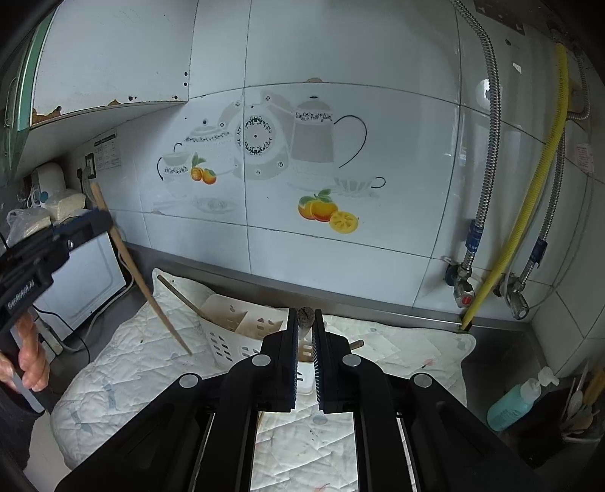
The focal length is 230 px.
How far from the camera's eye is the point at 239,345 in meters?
0.317

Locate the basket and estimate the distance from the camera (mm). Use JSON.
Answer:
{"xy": [231, 337], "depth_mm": 313}

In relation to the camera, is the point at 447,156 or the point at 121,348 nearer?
the point at 447,156

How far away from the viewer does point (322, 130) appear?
303 mm

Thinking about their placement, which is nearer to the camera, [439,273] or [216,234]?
[439,273]

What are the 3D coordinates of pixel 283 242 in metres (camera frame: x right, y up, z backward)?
(-0.032, 0.027, -0.419)

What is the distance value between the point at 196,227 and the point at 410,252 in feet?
1.388

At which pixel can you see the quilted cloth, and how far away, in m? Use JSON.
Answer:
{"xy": [397, 348], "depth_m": 0.409}

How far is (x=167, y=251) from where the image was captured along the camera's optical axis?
1.761ft

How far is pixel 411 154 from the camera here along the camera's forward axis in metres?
0.282

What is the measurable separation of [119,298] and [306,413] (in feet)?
2.010

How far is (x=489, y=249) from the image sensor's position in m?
0.300

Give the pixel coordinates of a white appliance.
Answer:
[87, 273]

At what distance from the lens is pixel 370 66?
0.232 meters

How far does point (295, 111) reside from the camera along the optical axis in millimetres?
298

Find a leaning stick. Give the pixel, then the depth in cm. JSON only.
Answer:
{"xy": [177, 292], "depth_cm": 29.9}

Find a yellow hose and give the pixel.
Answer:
(532, 190)

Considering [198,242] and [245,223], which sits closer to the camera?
[245,223]

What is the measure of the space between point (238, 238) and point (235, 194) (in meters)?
0.089

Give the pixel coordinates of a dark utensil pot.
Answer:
(579, 413)

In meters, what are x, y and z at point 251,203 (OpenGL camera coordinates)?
(-0.089, 0.096, -0.397)

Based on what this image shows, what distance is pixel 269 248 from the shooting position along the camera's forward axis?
0.434 metres

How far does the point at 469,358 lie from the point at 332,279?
370 millimetres
